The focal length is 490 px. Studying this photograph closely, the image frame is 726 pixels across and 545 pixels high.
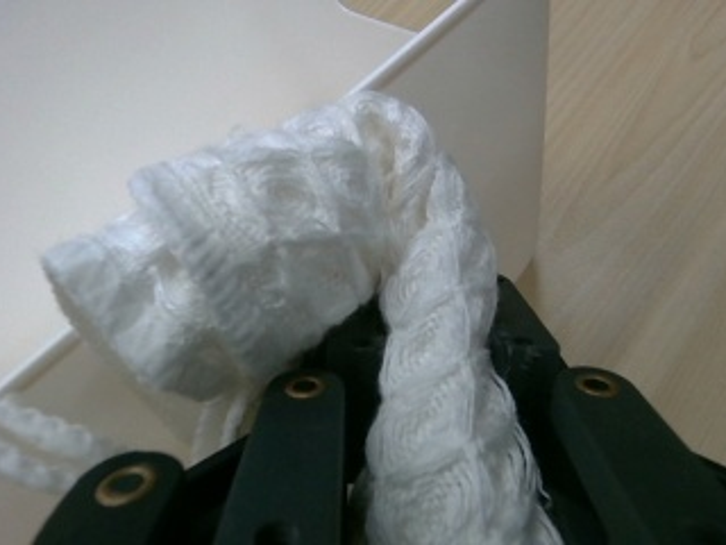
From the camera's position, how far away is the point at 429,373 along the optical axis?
6.9 cm

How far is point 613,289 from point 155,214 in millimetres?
191

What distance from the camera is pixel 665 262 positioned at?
204mm

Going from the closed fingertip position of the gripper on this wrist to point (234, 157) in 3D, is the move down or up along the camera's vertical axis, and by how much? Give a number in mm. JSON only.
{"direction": "up", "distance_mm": 25}

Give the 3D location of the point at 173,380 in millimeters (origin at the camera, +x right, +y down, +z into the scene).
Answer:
(-29, 16, 76)

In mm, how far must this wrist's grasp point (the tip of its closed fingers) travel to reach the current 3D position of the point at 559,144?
183

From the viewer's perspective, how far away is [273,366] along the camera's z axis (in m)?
0.080

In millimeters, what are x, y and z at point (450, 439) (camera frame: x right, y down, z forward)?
(11, 22, 64)

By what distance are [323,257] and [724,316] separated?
0.601ft

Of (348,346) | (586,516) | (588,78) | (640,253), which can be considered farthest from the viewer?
(588,78)

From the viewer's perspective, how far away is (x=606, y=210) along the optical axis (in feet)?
0.741

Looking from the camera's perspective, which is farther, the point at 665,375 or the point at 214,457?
the point at 665,375

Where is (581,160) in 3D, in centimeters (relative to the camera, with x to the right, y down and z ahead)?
(11.1, -5.7, 24.5)

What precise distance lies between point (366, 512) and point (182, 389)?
34 mm

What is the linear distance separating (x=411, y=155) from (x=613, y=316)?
0.157m

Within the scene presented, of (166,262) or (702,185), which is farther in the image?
(702,185)

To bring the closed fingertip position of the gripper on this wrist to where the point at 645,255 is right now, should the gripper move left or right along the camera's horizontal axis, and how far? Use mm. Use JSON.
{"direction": "right", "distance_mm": 109}

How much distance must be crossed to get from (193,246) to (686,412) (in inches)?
7.16

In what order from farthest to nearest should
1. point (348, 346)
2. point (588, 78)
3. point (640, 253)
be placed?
1. point (588, 78)
2. point (640, 253)
3. point (348, 346)

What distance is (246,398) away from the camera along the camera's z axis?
8.3cm

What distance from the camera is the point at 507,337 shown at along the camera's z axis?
8.0 cm

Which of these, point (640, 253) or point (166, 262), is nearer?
point (166, 262)

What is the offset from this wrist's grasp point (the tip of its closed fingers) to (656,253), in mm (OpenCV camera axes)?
(113, -16, 94)

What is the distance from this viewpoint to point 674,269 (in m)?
0.201

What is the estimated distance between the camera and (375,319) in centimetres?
8.5

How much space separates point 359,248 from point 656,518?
52 millimetres

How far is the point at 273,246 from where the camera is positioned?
73 millimetres
